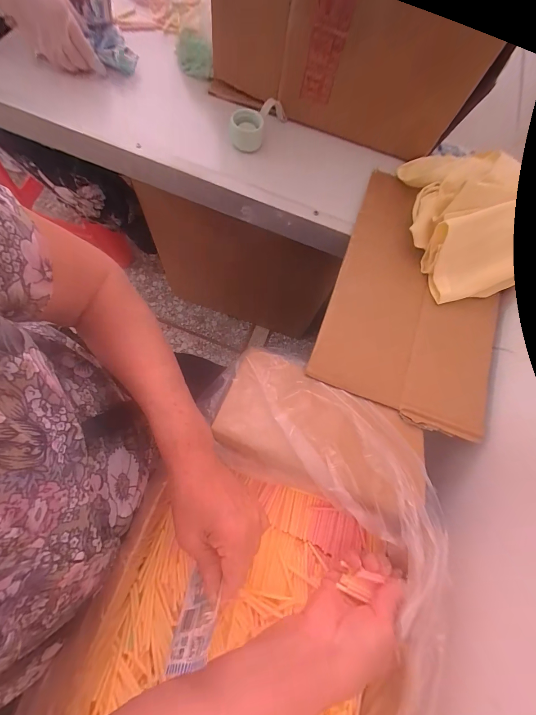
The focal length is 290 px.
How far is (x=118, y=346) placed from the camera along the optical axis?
0.28m

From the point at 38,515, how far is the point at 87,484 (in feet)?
0.12

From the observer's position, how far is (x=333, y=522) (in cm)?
35.8

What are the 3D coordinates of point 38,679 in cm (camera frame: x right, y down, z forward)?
(-22.2, 31.1, 27.9)

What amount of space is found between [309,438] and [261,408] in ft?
0.20

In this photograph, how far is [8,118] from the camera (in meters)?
0.45

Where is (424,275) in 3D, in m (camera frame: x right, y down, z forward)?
(0.226, -0.118, 0.416)

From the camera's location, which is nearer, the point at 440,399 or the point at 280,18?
the point at 440,399

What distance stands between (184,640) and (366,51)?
0.71m

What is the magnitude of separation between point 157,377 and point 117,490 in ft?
0.39

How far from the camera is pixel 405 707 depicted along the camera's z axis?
252mm

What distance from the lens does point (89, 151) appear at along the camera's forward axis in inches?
17.92

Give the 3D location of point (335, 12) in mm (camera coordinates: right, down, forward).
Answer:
(77, -394, 330)

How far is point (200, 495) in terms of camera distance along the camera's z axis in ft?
0.82

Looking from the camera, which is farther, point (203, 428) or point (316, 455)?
point (316, 455)

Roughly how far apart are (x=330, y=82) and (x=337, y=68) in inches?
0.81

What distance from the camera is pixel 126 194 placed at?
26.34 inches

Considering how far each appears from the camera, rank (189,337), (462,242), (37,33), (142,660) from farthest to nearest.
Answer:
1. (189,337)
2. (37,33)
3. (462,242)
4. (142,660)

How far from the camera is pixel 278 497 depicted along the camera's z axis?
0.36m

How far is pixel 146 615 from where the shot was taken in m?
0.30

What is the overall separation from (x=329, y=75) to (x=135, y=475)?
1.930ft

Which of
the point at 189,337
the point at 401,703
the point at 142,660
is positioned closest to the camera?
the point at 401,703

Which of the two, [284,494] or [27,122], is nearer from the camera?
[284,494]
